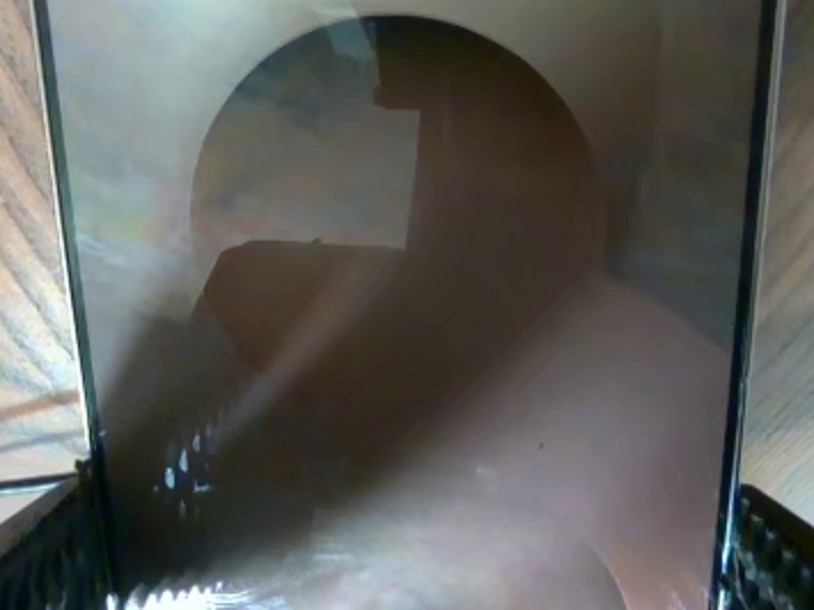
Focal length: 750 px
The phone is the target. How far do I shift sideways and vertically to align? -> 0.1 cm left; 5.7 cm up
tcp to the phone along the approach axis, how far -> 1.1 cm
